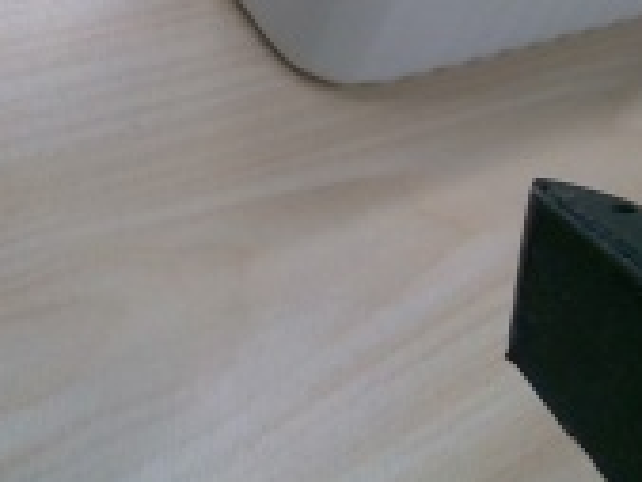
Taking depth into account, what's the distance between the surface at (229, 301) and the surface at (484, 9)?
0.096m
Taking depth into account, what's the distance between the surface at (131, 142) and the surface at (431, 85)?
0.083m
Taking depth into account, what's the distance between the surface at (389, 62) and the surface at (461, 282)?
0.056m
Find the distance between the surface at (131, 142) and the camera.
0.181m
What is the distance between the camera and the surface at (431, 85)?
0.221m
Estimate how far from the lens the surface at (461, 282) is.
0.188m
Estimate the camera's range to the surface at (480, 43).
0.218m
in the picture how much farther away the surface at (484, 9) is than the surface at (229, 301)
0.038m
